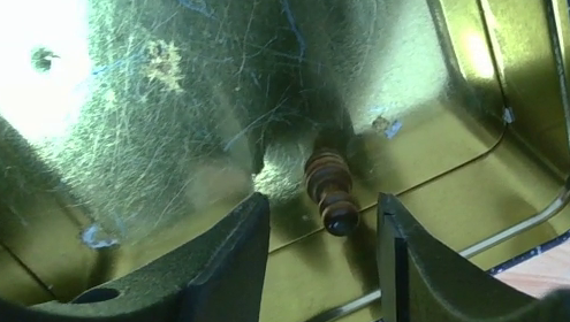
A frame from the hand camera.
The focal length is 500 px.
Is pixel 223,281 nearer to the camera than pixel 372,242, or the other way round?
pixel 223,281
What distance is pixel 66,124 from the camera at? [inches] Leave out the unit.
6.0
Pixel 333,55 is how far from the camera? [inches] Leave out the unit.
5.9
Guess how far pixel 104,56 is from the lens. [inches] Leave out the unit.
5.7
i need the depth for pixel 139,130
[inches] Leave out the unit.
6.1
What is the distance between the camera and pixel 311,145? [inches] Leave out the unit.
6.4
